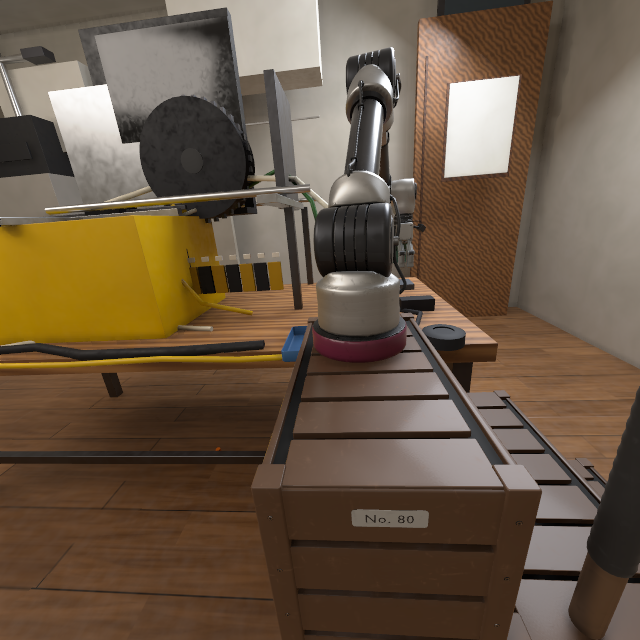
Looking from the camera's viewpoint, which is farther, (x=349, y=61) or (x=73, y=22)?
(x=73, y=22)

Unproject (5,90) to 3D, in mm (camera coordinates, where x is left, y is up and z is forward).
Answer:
(2561, 1869, 2341)

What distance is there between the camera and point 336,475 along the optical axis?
27.9 centimetres

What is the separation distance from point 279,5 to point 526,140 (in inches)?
88.60

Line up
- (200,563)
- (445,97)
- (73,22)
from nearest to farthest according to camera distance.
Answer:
(200,563), (445,97), (73,22)

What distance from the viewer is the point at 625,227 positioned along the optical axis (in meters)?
1.975

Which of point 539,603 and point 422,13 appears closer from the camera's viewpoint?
point 539,603

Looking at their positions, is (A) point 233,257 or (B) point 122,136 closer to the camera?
(A) point 233,257

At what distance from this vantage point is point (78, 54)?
2.779 meters

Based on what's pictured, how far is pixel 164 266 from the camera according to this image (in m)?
1.072

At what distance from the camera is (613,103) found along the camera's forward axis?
2.021 metres

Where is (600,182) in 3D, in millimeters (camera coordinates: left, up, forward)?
(-2098, 1028, 2150)

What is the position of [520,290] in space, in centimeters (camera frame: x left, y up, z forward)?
(-222.6, 32.8, 319.1)

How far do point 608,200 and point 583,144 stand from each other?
55.9 cm

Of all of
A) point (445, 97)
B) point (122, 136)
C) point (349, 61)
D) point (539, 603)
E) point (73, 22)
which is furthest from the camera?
point (73, 22)

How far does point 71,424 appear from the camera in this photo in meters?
1.798

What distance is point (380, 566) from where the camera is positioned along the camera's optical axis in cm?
29.6

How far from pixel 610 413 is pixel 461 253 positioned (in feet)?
5.794

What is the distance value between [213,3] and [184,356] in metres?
2.718

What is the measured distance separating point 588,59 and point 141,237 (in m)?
3.403

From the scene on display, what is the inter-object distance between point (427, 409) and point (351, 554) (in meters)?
0.177

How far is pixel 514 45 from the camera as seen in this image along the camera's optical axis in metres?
2.307

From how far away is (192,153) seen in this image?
1.254m
